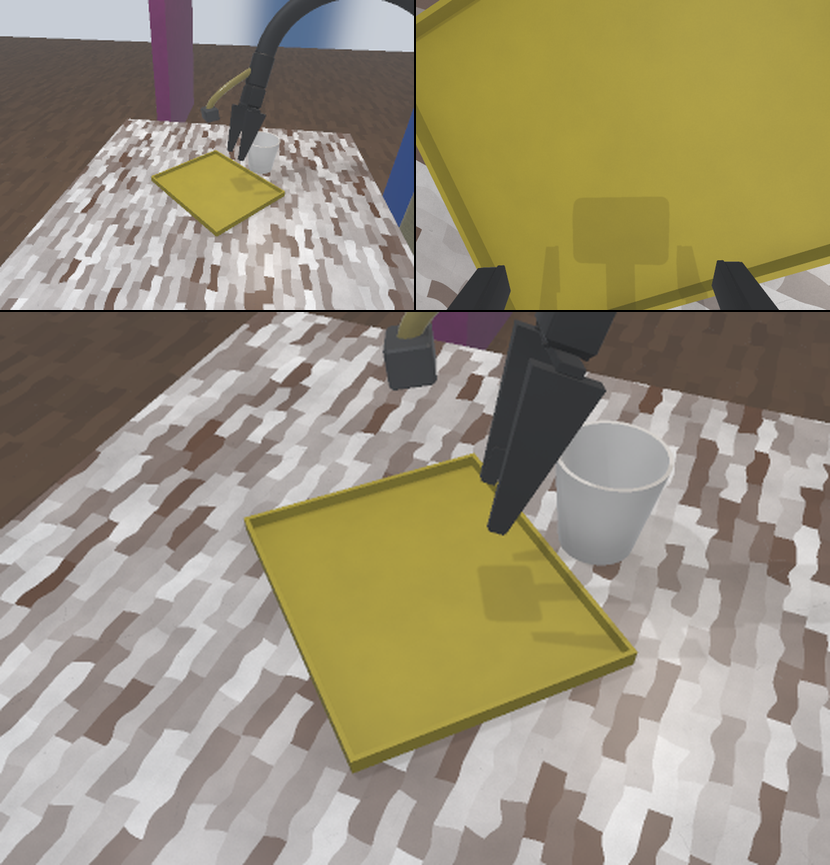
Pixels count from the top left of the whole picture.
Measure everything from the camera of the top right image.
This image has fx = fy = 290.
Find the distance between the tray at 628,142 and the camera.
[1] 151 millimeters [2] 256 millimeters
[1] 151 millimeters

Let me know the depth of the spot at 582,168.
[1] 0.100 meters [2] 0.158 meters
[2] 0.158 meters

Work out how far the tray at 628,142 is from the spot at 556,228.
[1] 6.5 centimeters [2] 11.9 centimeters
[1] 6.5 centimeters

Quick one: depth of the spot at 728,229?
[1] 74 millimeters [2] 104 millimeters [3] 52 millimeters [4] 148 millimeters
[4] 148 millimeters

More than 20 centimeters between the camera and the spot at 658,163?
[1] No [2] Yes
[1] No

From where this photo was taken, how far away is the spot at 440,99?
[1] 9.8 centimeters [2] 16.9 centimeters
[2] 16.9 centimeters

